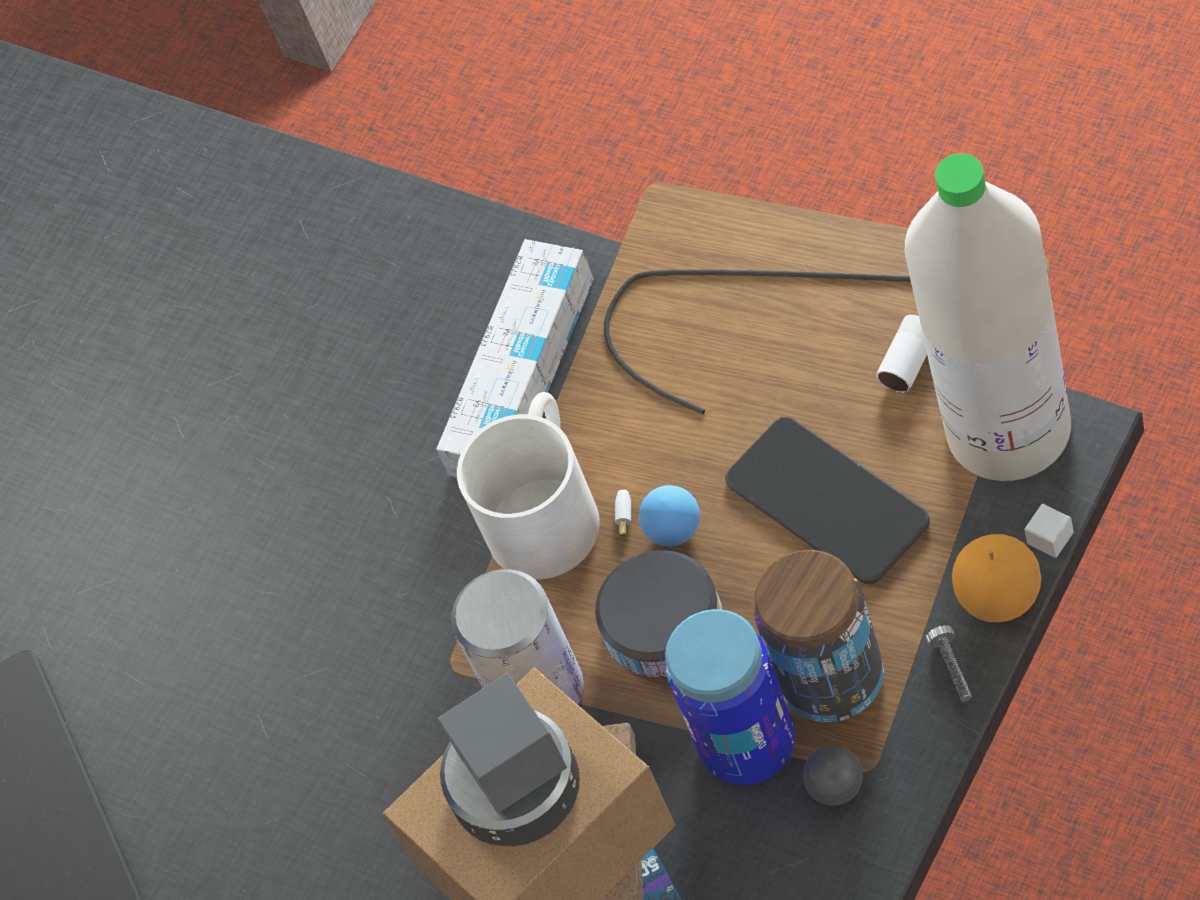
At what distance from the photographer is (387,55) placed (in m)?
3.535

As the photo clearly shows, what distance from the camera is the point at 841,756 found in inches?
85.37

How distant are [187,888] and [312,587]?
24.0cm

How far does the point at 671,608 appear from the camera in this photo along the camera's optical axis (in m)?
2.254

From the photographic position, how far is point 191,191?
257.0 cm

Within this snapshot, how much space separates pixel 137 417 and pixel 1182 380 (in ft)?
3.671

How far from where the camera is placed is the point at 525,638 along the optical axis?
2.165 metres

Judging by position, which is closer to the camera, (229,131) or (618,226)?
(229,131)

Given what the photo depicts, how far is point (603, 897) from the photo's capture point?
2154 millimetres

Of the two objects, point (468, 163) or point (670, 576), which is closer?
point (670, 576)

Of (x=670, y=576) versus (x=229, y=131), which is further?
(x=229, y=131)

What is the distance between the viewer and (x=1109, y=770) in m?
2.944

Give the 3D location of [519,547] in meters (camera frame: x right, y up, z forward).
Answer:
(-0.056, -0.068, 2.289)

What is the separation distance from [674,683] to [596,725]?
0.187ft

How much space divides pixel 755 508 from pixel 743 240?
9.04 inches

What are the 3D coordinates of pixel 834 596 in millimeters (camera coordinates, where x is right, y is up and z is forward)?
(152, -95, 2133)

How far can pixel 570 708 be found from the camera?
2.123 metres

